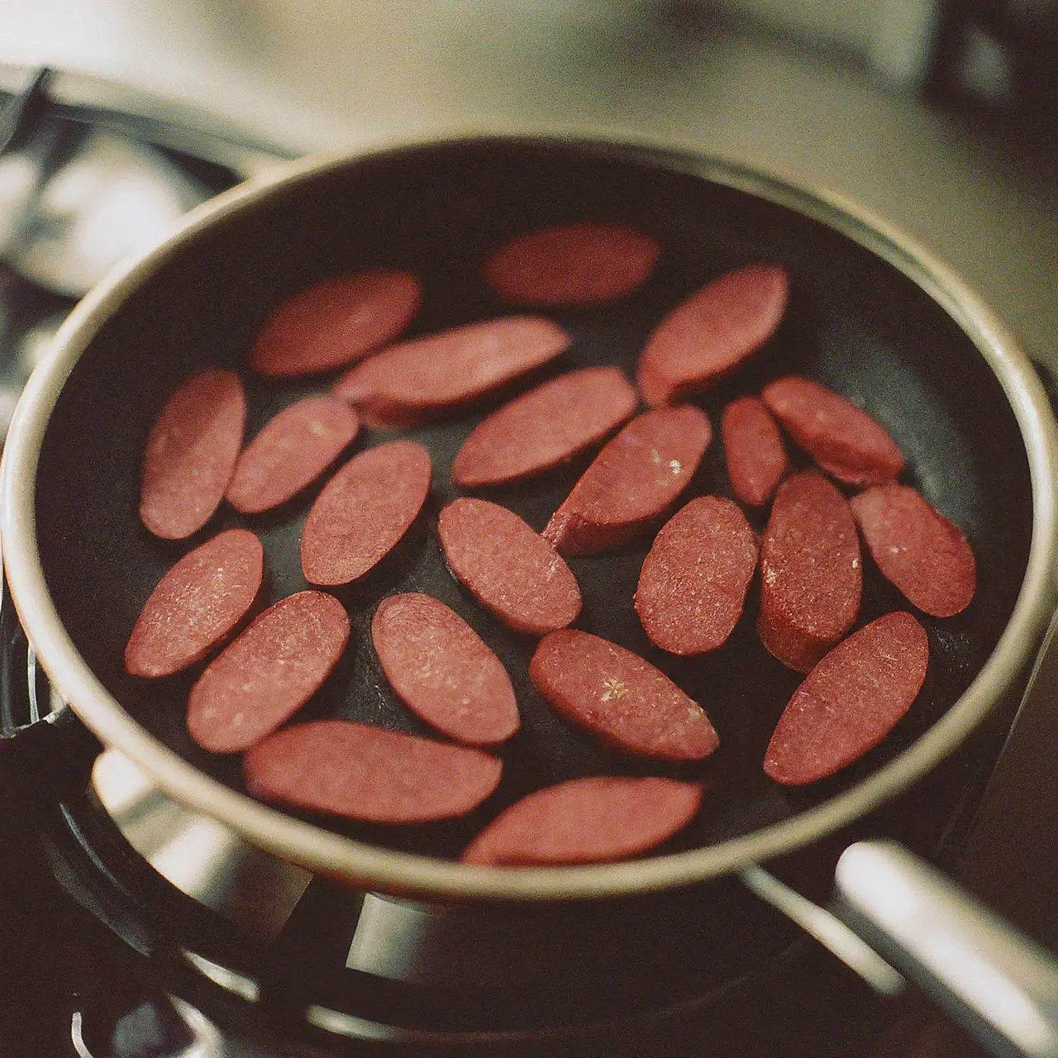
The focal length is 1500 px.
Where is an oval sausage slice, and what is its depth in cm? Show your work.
Location: (369, 774)
Edge pixels: (242, 763), (498, 782)
Size in pixels = √((498 - 242)² + (782 - 763)²) = 257 px
Physical size ≈ 5.6 cm
Depth = focal length · physical size / size in pixels = 1500 · 5.6 / 257 = 32.7 cm
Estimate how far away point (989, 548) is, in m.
0.37
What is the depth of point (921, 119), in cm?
46.4
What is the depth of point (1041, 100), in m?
0.45
